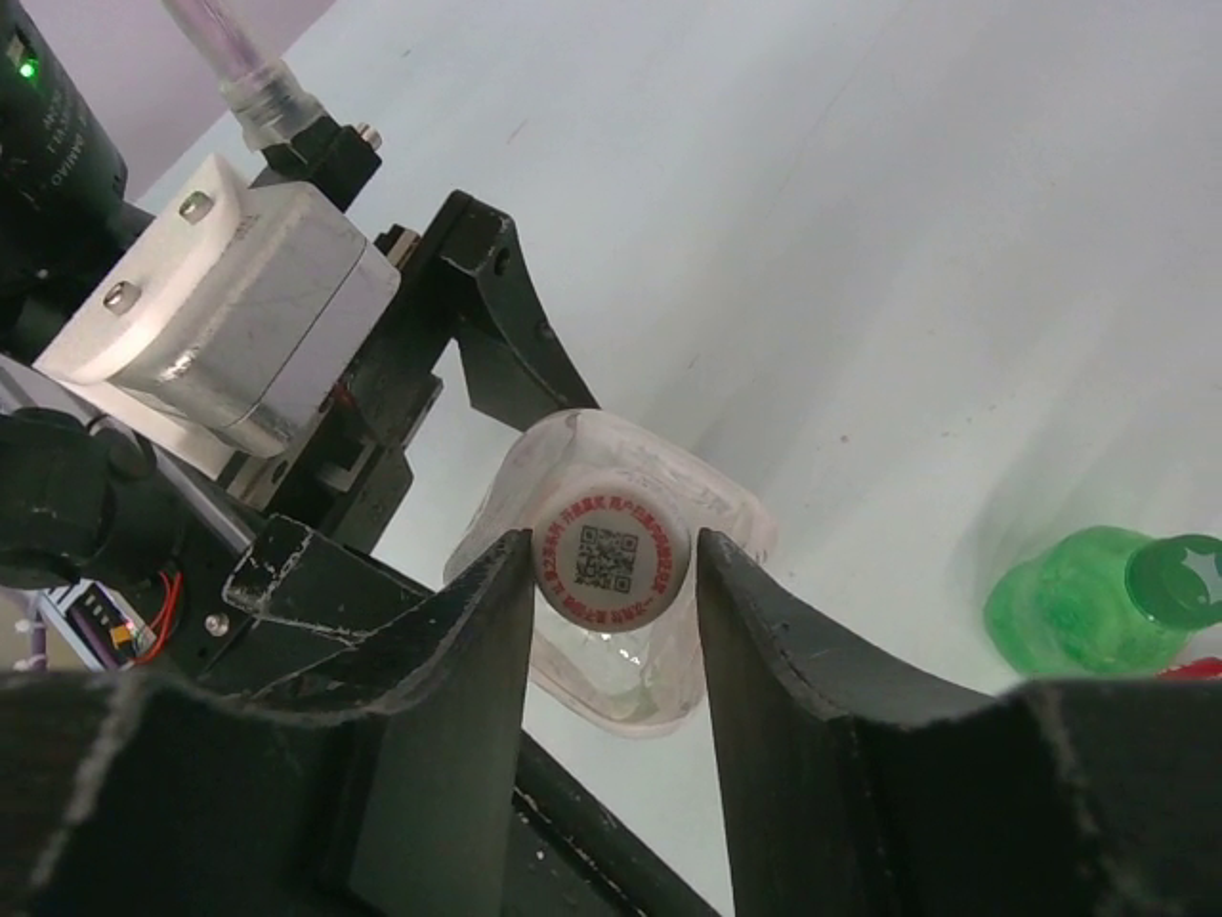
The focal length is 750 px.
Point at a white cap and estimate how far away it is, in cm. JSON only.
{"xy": [613, 535], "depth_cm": 14.2}
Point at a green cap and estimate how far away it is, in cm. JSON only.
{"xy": [1173, 572], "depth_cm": 24.5}
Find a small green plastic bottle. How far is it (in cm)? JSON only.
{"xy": [1110, 602], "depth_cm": 27.2}
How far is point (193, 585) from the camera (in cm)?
47.8
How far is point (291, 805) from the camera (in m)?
0.05
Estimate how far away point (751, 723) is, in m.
0.09
